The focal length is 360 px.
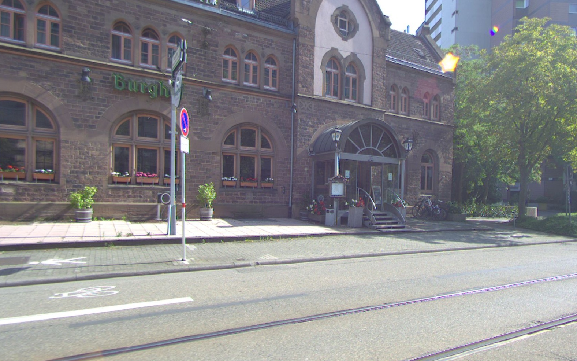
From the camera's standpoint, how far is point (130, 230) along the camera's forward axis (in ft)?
34.7

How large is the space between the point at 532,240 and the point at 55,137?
17.7 meters

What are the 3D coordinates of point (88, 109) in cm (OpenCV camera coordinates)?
(-679, -230, 1261)

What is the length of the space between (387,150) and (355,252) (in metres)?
7.93

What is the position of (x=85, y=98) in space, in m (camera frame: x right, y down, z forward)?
(-6.87, -2.65, 12.60)

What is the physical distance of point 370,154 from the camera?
1741 cm

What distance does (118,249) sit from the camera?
888cm

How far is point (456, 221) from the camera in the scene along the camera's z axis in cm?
1731

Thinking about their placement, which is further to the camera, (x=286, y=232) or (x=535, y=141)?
(x=535, y=141)

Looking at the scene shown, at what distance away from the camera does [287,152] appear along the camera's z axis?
16.2 meters

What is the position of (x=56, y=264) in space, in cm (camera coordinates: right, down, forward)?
(-465, 162, 731)

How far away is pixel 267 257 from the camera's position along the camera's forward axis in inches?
341

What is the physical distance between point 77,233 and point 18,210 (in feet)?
11.0

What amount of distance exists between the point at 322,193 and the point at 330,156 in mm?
2583

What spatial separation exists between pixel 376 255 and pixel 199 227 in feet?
18.8

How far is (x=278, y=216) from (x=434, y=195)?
1021cm

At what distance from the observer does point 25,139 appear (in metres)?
11.9

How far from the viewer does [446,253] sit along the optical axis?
10.1 meters

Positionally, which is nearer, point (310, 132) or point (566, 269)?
point (566, 269)

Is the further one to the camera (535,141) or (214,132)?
(535,141)

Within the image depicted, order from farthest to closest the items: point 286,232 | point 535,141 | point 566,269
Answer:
point 535,141 → point 286,232 → point 566,269

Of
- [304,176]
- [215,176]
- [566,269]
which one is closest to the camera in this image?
[566,269]

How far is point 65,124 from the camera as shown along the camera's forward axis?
12.3 metres
